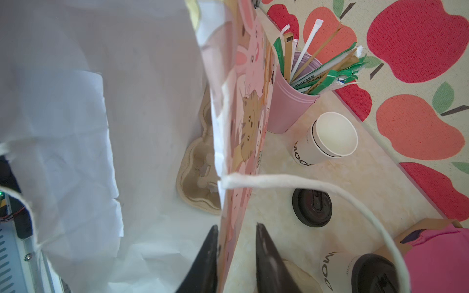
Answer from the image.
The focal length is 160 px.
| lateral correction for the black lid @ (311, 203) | Right. |
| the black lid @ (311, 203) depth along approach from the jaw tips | 7.9 inches. |
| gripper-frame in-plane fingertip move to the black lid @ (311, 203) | 6.6 inches right / 7.6 inches down. |
